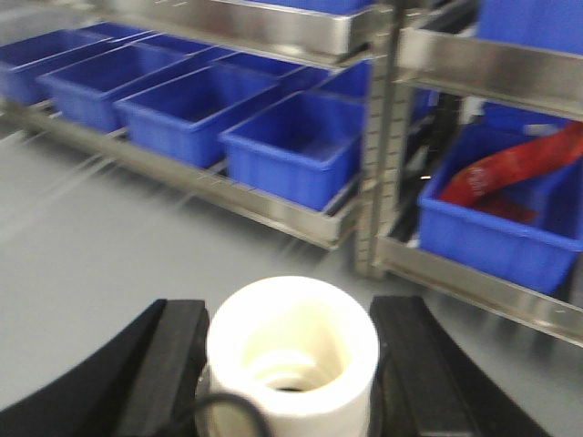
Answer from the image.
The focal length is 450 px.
Work out which of pixel (444, 341) and the valve located at (272, 331) is closer to the camera.
=> pixel (444, 341)
From where the camera stands, is pixel (274, 166) or pixel (108, 272) closer?
=> pixel (274, 166)
Which is more close to camera, pixel (454, 218) or pixel (212, 163)?
=> pixel (454, 218)
